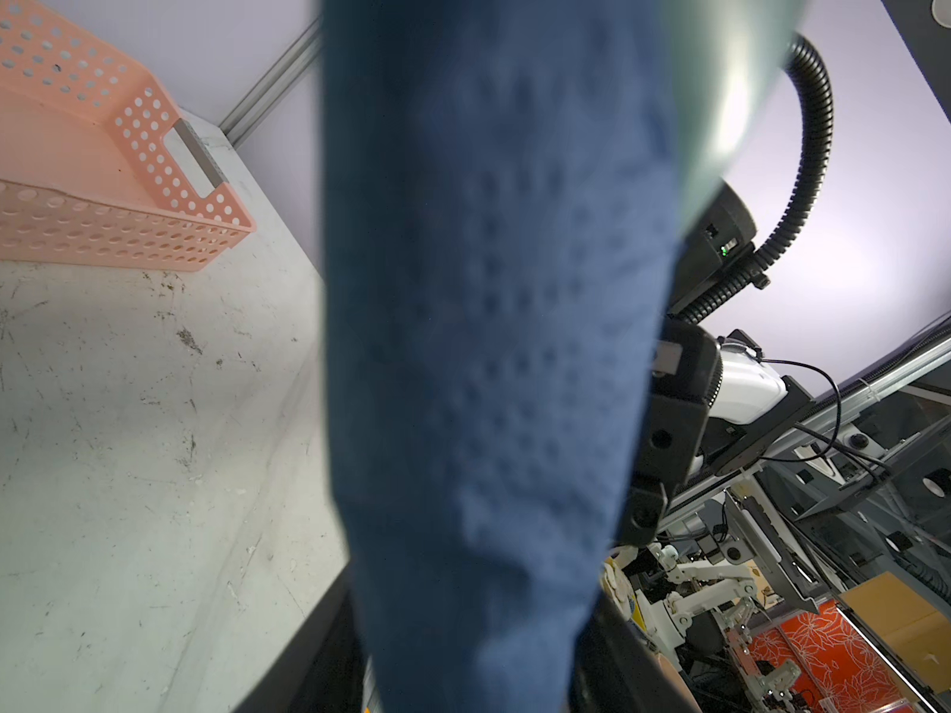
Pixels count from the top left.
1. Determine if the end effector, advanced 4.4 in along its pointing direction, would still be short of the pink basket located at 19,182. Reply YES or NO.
YES
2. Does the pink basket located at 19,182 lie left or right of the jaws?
Left
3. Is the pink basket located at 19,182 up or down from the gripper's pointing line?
Up
